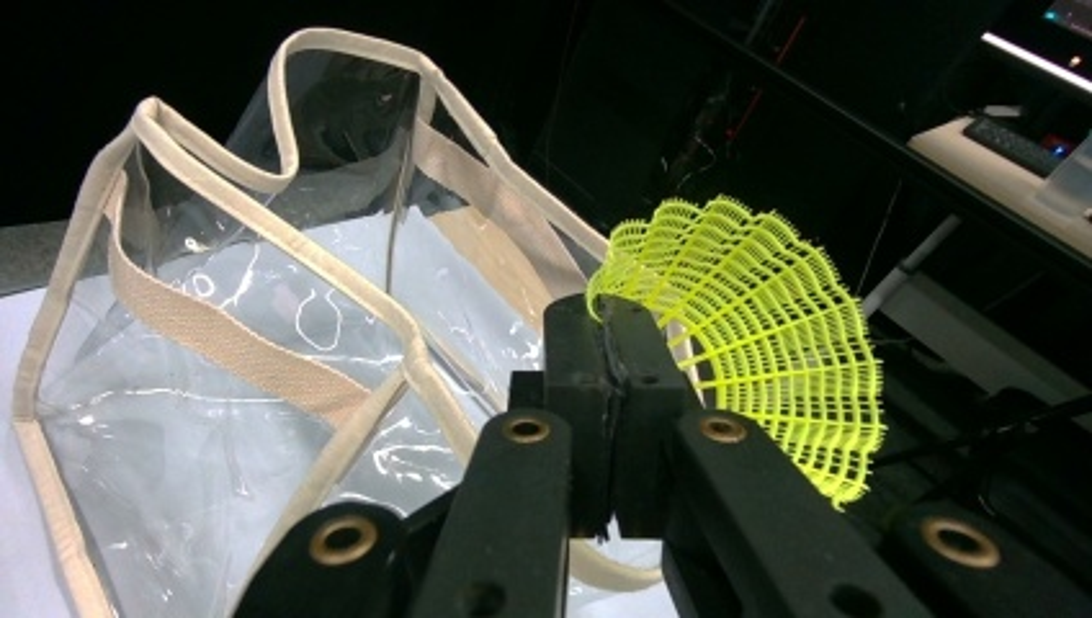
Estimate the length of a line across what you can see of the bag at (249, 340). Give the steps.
Physical size ≈ 29.5 cm
Edge pixels: (52, 532), (479, 118)
Size in pixels = √((479 - 52)² + (532 - 118)²) = 595 px
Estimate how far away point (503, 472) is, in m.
0.06
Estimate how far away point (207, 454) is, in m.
0.32
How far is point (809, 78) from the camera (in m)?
1.58
